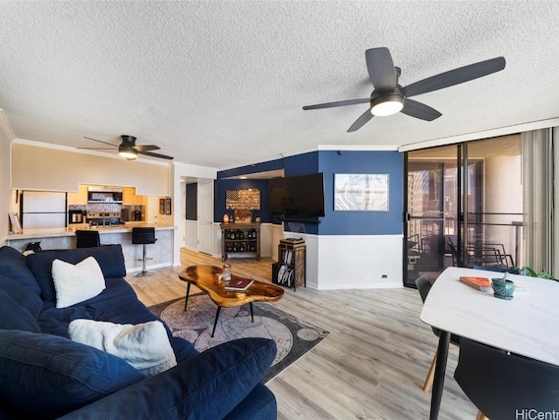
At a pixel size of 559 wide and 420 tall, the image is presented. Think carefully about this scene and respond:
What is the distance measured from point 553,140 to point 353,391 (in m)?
3.66

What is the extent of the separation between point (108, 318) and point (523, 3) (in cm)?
337

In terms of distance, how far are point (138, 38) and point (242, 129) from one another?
5.54 feet

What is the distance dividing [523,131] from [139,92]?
447 centimetres

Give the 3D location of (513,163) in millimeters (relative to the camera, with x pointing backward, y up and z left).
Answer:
(-3140, 633, -3217)

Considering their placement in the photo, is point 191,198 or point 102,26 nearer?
point 102,26

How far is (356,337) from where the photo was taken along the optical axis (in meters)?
2.42

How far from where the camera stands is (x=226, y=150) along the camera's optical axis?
4313 mm

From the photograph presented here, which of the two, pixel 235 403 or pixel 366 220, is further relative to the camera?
pixel 366 220

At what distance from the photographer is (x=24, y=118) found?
2.87m

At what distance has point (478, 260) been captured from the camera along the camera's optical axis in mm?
3473

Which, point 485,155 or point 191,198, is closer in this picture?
point 485,155

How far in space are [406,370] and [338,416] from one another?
0.80 meters

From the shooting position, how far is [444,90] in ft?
6.85

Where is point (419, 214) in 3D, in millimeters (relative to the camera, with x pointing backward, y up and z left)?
(-3950, -86, -2422)

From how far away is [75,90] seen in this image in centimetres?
216

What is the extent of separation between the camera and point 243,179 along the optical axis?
636 centimetres

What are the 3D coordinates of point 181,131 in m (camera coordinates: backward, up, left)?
(-3.25, 1.10, 1.37)

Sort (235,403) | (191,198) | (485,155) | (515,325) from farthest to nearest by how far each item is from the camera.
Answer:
(191,198) > (485,155) > (515,325) > (235,403)

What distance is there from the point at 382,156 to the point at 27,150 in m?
5.92

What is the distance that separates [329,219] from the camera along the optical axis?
13.1ft

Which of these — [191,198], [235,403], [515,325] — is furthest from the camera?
[191,198]

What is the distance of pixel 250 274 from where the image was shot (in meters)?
4.74
